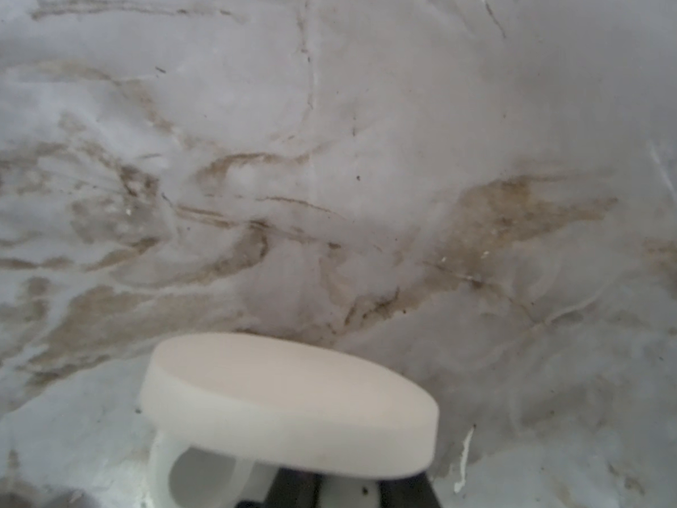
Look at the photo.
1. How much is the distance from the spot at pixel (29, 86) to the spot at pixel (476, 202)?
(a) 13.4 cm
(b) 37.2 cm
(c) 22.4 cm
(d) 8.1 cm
a
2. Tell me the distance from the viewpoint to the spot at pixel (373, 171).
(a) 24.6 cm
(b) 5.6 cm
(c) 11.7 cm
c
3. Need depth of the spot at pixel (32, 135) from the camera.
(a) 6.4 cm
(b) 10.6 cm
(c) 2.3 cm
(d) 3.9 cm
b
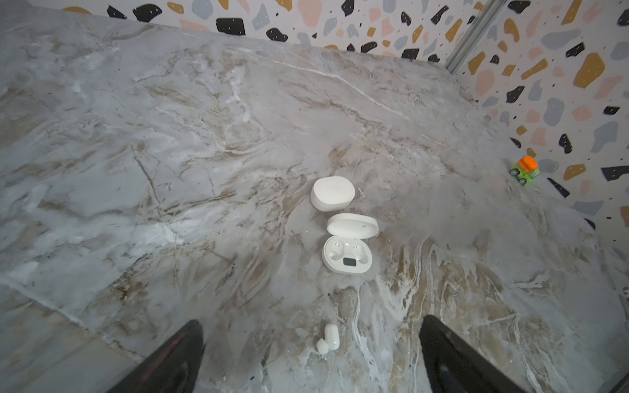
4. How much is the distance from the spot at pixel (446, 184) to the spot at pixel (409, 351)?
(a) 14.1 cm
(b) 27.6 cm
b
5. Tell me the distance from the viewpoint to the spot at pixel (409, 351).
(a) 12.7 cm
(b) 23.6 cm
b
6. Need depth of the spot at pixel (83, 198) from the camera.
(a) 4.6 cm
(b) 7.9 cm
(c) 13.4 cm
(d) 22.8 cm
d
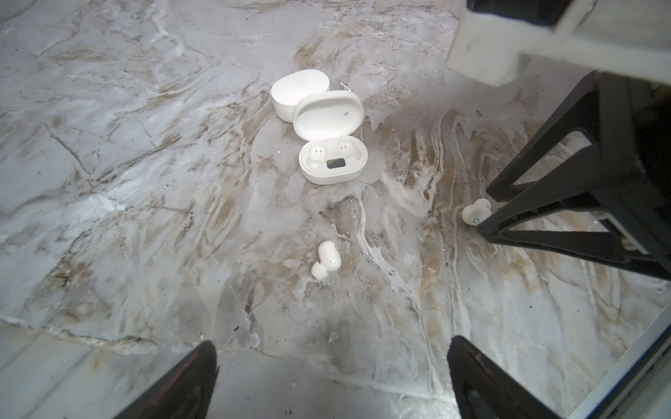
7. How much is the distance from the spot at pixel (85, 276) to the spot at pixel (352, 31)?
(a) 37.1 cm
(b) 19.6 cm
a
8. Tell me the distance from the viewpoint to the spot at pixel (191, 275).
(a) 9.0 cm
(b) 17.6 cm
b
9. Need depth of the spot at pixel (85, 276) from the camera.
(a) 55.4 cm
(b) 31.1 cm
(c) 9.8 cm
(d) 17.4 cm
d
